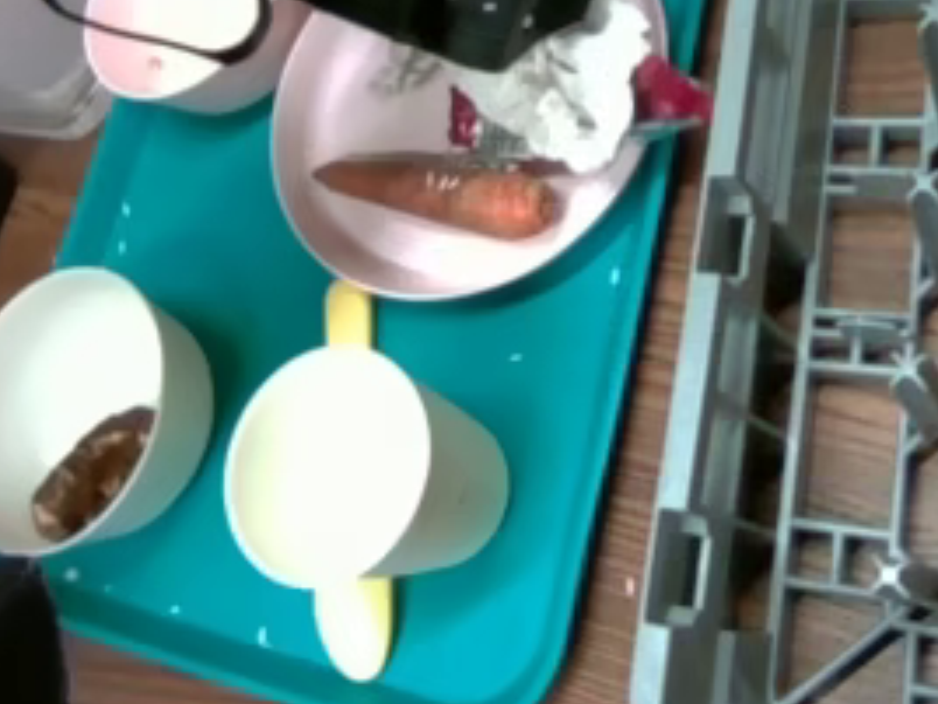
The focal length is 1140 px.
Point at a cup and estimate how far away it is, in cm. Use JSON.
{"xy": [365, 460], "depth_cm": 37.4}
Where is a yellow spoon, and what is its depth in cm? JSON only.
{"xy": [348, 313], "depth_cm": 48.0}
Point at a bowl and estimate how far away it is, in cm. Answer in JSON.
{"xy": [85, 355], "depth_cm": 51.0}
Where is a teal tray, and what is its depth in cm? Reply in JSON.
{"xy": [526, 348], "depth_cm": 44.6}
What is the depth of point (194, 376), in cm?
48.1
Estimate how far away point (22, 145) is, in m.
0.609
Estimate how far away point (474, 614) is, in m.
0.417
